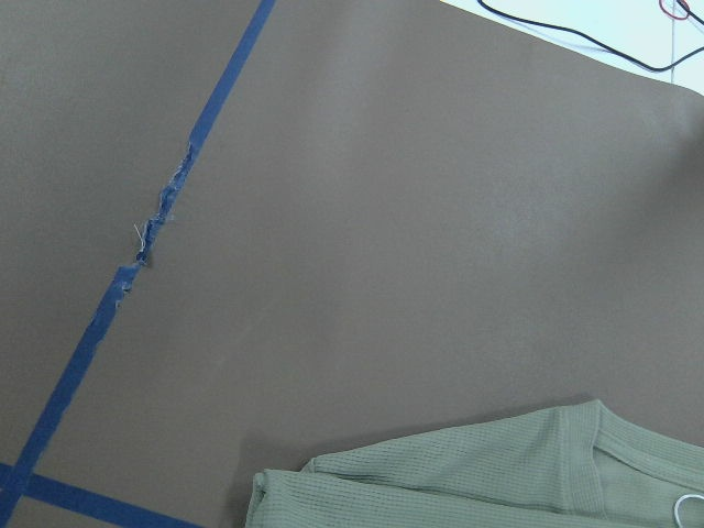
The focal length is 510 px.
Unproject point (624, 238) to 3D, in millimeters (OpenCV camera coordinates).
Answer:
(186, -20, 350)

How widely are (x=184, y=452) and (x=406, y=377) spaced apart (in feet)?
0.399

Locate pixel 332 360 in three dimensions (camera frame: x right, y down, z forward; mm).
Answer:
(-11, 52, 282)

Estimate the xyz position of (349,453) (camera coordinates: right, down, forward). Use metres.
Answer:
(-0.002, 0.097, 0.265)

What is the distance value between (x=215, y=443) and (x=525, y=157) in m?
0.273

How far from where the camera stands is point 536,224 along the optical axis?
0.341 metres

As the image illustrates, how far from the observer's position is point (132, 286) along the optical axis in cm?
27.7

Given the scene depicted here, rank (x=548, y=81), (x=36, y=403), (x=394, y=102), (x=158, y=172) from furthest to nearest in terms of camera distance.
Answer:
(x=548, y=81) > (x=394, y=102) > (x=158, y=172) > (x=36, y=403)

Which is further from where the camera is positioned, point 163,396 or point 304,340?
point 304,340

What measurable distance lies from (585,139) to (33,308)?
37.4cm

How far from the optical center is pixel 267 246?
30.0 cm

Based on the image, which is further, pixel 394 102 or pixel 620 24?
pixel 620 24

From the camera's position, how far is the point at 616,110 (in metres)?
0.395

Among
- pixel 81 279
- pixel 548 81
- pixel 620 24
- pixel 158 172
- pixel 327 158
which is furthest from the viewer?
pixel 620 24

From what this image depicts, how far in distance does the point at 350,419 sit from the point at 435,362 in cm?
5.9

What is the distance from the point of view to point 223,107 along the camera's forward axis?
0.331 meters

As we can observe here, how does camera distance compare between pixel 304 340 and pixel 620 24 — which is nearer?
pixel 304 340

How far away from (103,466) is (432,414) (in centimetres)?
16.8

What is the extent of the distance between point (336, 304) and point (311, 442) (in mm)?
77

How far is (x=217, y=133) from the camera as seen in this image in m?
0.323

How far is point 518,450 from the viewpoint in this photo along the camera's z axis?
0.282 meters

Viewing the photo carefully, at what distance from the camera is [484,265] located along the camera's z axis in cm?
32.2

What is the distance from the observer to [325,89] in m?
0.351
